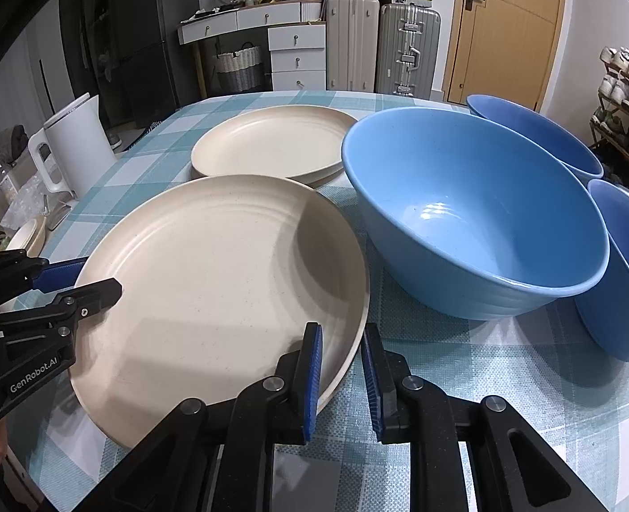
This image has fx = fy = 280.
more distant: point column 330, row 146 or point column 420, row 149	Point column 330, row 146
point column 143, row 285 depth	17 centimetres
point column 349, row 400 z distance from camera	13 centimetres
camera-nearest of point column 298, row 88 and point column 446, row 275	Point column 446, row 275
